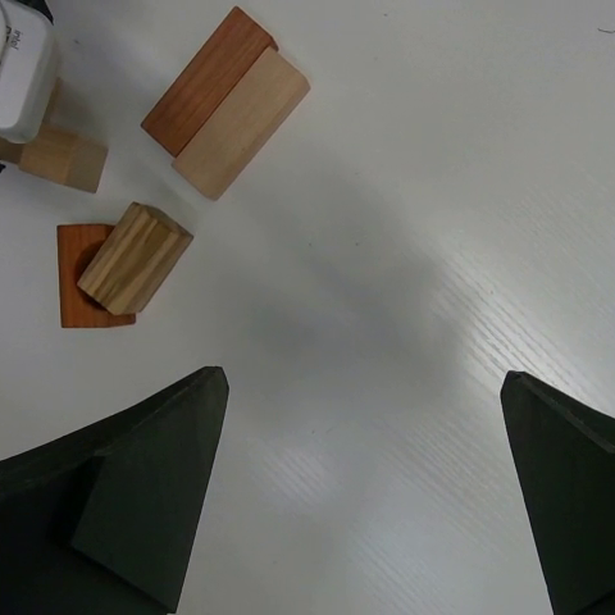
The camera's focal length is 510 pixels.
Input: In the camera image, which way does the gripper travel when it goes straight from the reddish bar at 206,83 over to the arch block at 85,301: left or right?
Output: Left
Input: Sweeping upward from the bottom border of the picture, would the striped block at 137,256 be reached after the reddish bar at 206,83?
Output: No
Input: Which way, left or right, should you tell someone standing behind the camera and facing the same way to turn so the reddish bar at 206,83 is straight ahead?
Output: Left
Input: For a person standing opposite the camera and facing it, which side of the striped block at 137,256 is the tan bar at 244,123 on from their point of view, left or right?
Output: Left
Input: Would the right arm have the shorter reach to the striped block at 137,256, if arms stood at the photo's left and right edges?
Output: No
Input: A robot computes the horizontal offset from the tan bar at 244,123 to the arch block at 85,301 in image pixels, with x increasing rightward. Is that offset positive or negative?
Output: Negative
